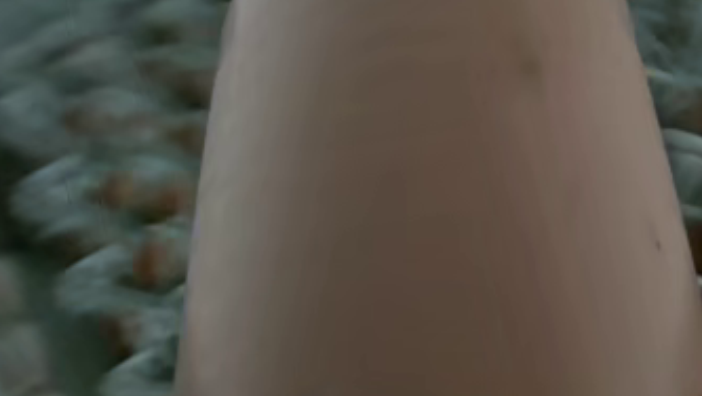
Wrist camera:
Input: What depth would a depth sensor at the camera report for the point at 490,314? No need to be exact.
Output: Roughly 7 centimeters.
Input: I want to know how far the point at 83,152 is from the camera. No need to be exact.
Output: Roughly 45 centimeters.
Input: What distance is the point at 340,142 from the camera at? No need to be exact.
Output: Roughly 8 centimeters.
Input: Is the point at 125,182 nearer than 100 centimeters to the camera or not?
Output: Yep.
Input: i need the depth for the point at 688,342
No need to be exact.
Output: Roughly 8 centimeters.
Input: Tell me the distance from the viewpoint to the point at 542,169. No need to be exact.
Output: Roughly 8 centimeters.
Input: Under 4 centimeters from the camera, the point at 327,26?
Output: Nope.
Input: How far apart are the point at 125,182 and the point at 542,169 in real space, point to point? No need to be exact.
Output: Roughly 39 centimeters.
